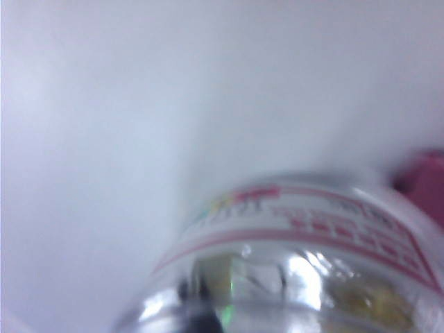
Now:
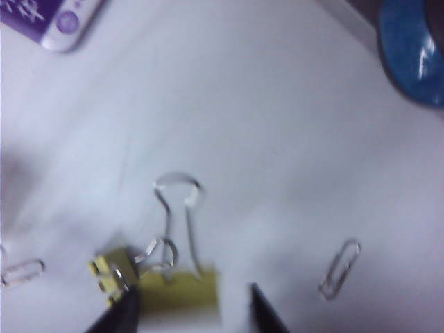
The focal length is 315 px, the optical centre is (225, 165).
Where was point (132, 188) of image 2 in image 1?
out of view
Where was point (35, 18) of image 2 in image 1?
out of view
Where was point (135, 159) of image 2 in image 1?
out of view
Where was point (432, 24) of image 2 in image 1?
out of view
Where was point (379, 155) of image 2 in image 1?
out of view
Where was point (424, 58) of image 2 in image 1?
out of view
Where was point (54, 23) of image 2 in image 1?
out of view
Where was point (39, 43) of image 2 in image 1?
out of view
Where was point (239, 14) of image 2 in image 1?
out of view
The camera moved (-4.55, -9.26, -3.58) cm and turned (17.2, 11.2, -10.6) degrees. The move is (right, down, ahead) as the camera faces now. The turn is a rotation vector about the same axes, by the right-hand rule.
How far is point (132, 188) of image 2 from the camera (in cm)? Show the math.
Same point in image 1: out of view, so can't triangulate
Depth by eye ≈ 14.5 cm
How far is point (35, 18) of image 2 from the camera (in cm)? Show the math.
Same point in image 1: out of view, so can't triangulate
Depth by eye ≈ 14.7 cm
